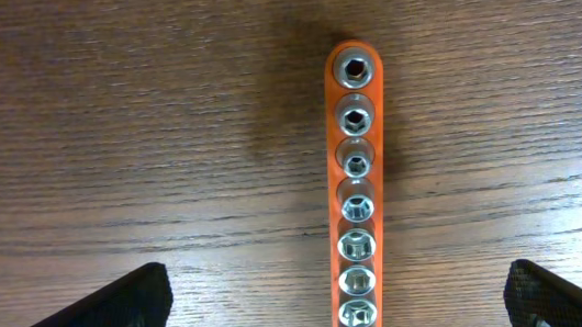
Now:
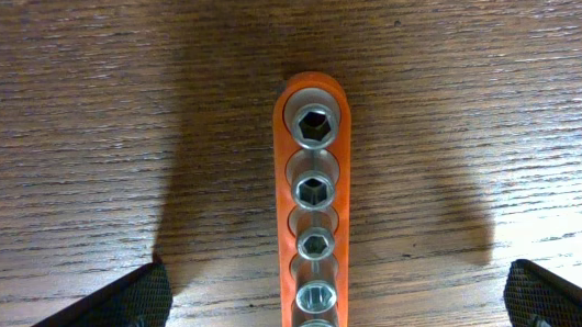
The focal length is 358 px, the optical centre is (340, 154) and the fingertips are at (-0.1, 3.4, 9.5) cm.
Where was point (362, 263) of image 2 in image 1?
[394, 199]
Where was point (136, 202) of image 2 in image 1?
[221, 145]
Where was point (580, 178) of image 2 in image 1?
[580, 125]
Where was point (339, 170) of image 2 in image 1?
[375, 110]
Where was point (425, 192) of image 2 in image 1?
[445, 137]
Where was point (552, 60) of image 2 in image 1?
[548, 23]
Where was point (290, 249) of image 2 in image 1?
[337, 177]
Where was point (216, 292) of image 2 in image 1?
[278, 221]
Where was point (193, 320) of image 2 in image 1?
[259, 245]
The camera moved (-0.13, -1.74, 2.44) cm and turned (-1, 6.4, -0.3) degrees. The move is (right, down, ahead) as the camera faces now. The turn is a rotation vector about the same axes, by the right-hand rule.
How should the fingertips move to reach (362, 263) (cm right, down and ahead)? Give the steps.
Same point in image 1: (394, 199)
Lens distortion: small
With the camera's turn undone = (394, 199) rotated by (1, -6.4, 0.3) degrees = (353, 192)
Shift in y = 192 - 263 = -71 px
Pixels from centre = 192 - 154 = 38 px
Depth = (focal length × move down - pixels from centre × move ahead) / shift = (358 × (-1.74) - 38 × 2.44) / (-71) = (-622.92 - 92.72) / (-71) = -715.64 / (-71) = 10.1 cm
Right of the camera = (x - centre x) × depth / focal length = (362 - 340) × 10.1 / 358 = 0.6 cm
Down from the camera = (y - centre y) × depth / focal length = (263 - 154) × 10.1 / 358 = 3.1 cm
Offset = (right, down, depth) - fingertips = (0.6, 3.1, 10.1) - (-0.1, 3.4, 9.5) = (0.7, -0.3, 0.6) cm
Is that point where the fingertips would close? maybe
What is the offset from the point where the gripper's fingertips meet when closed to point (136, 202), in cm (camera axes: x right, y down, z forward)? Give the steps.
Same point in image 1: (221, 145)
Lens distortion: small
With the camera's turn undone = (221, 145) rotated by (1, -6.4, 0.3) degrees = (175, 137)
Shift in y = 137 - 202 = -65 px
Pixels from centre = 137 - 154 = -17 px
Depth = (focal length × move down - pixels from centre × move ahead) / shift = (358 × (-1.74) - (-17) × 2.44) / (-65) = (-622.92 - (-41.48)) / (-65) = -581.44 / (-65) = 8.9 cm
Right of the camera = (x - centre x) × depth / focal length = (136 - 340) × 8.9 / 358 = -5.1 cm
Down from the camera = (y - centre y) × depth / focal length = (202 - 154) × 8.9 / 358 = 1.2 cm
Offset = (right, down, depth) - fingertips = (-5.1, 1.2, 8.9) - (-0.1, 3.4, 9.5) = (-5.0, -2.2, -0.6) cm
Is that point where the fingertips would close? no
